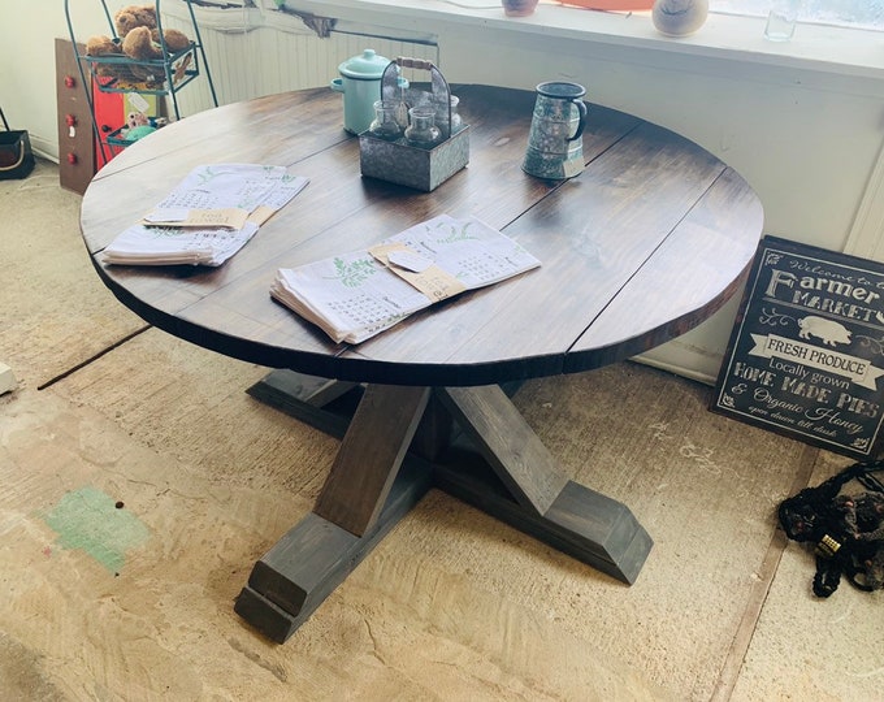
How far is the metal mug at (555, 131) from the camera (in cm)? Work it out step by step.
Edge pixels: (568, 82), (550, 181)
Physical size ≈ 19.7 cm
Size in the image = sqrt((568 - 550)^2 + (181 - 82)^2) = 101 px
Focal length ≈ 730 px
Distance = focal length * physical size / size in the image = 730 * 19.7 / 101 = 142.4 cm
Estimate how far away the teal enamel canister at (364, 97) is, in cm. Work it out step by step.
Edge pixels: (371, 49), (346, 132)
Physical size ≈ 18.8 cm
Size in the image = sqrt((371 - 346)^2 + (132 - 49)^2) = 87 px
Distance = focal length * physical size / size in the image = 730 * 18.8 / 87 = 157.7 cm
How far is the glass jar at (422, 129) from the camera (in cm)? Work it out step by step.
Edge pixels: (422, 107), (422, 146)
Physical size ≈ 7.5 cm
Size in the image = 146 - 107 = 39 px
Distance = focal length * physical size / size in the image = 730 * 7.5 / 39 = 140.4 cm
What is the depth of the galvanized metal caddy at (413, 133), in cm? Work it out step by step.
Edge pixels: (413, 58), (413, 190)
Physical size ≈ 25.6 cm
Size in the image = 190 - 58 = 132 px
Distance = focal length * physical size / size in the image = 730 * 25.6 / 132 = 141.6 cm
